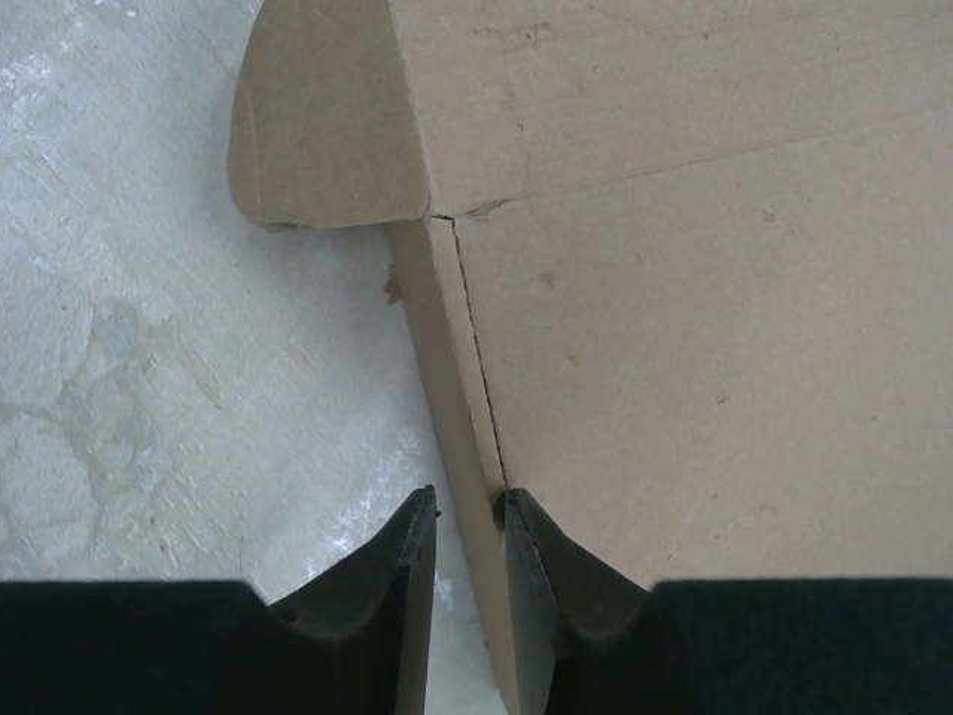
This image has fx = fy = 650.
How far ahead of your fingertips is the cardboard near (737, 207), counting only the way the gripper faces? [cm] Answer in JSON.
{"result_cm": 4.4}
For alignment with the cardboard, what lateral step should the arm take? [cm] Answer in JSON. Use signs: + is right.
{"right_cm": 6.1}
